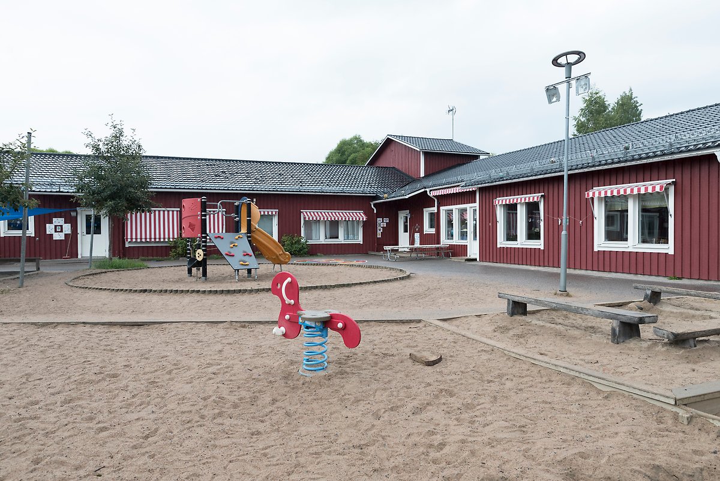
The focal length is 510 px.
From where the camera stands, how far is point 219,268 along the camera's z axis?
672 inches

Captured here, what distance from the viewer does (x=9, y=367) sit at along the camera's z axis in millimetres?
5012

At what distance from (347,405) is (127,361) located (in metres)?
2.57

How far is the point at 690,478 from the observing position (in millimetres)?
2844

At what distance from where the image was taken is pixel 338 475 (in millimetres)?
2941

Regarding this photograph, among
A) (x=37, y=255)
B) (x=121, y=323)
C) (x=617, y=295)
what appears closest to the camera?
(x=121, y=323)

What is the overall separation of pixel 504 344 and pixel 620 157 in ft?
31.7

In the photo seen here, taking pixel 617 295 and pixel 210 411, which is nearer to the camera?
pixel 210 411

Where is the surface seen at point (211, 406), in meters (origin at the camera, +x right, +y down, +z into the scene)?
(-1.19, 1.32, 4.03)

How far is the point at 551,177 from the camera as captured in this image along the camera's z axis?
51.2 feet

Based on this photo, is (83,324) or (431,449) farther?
(83,324)

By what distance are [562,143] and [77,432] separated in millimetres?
20751

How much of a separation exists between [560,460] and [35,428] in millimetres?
3563

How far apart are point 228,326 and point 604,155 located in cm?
1177

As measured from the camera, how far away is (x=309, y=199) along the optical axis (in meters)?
25.0

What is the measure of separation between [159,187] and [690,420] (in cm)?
2244

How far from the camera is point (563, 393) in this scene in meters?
4.16

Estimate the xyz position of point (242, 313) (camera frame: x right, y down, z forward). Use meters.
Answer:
(-1.82, 1.13, 7.81)

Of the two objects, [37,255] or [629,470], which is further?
[37,255]

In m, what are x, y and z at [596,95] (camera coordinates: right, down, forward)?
(24.83, -15.17, 52.97)

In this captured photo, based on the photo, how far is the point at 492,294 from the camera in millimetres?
9688

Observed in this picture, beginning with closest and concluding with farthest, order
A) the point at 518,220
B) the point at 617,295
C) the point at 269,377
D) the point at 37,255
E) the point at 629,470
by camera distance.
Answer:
the point at 629,470
the point at 269,377
the point at 617,295
the point at 518,220
the point at 37,255

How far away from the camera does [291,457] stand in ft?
10.4
